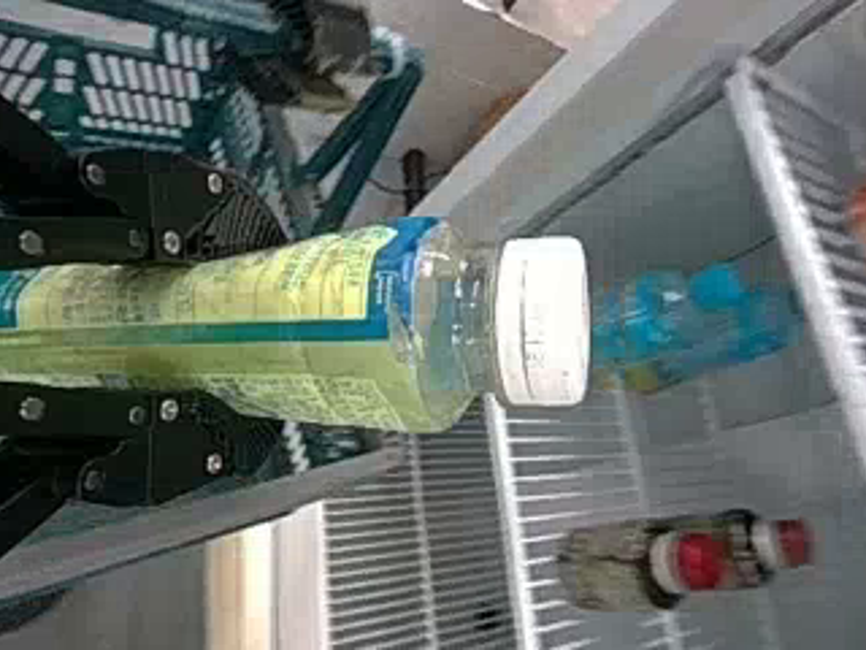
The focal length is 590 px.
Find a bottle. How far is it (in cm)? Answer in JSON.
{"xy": [353, 329], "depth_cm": 12.8}
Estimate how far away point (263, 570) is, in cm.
89.2
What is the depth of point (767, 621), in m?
0.644
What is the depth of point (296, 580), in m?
0.872
